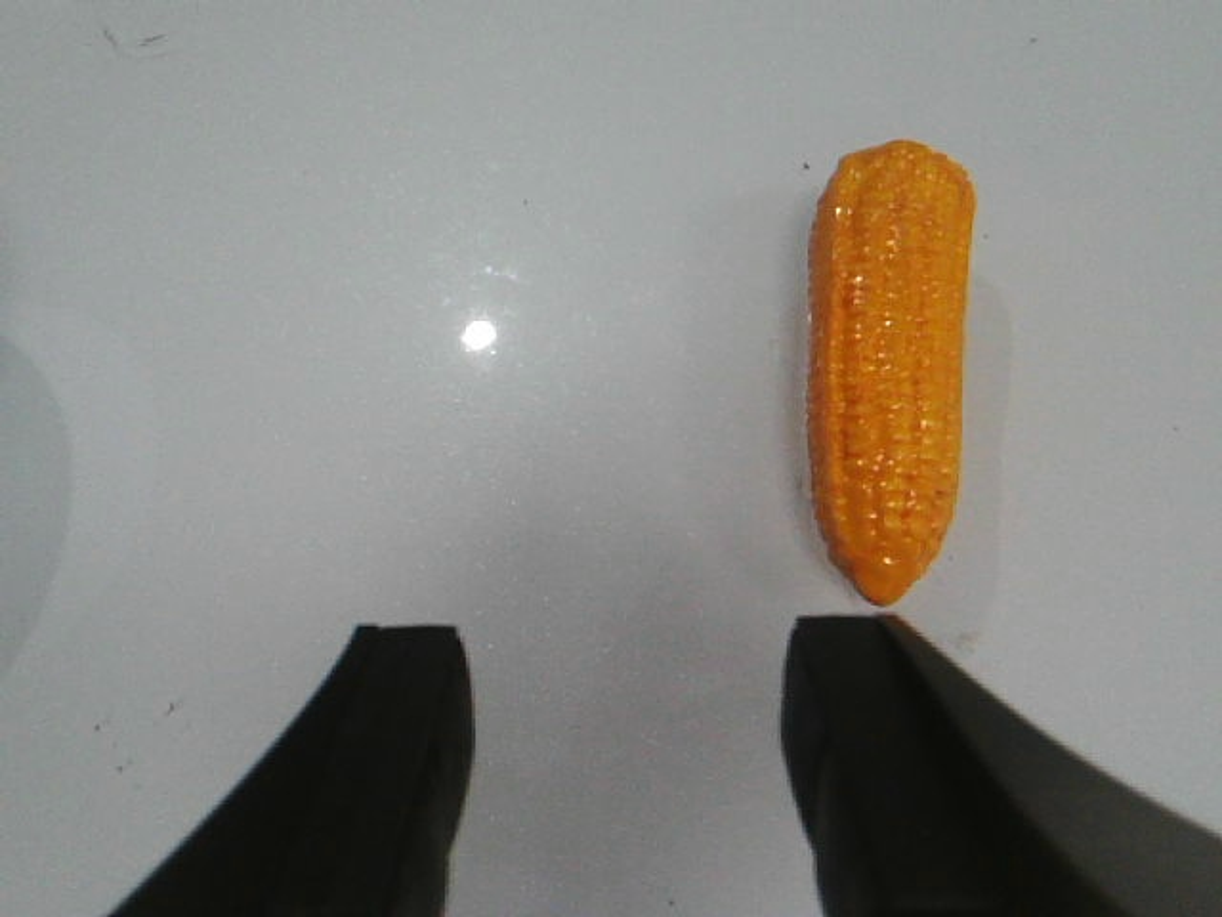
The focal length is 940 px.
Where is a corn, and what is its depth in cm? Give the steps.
Location: (898, 205)
Opposite edges: (871, 600), (896, 142)
Span in pixels = √((896 - 871)² + (600 - 142)²) = 459 px
Actual span ≈ 13.5 cm
Distance = focal length × actual span / span in pixels = 940 × 13.5 / 459 = 27.6 cm
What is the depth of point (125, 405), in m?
0.331
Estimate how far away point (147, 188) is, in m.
0.369
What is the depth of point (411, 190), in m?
0.352
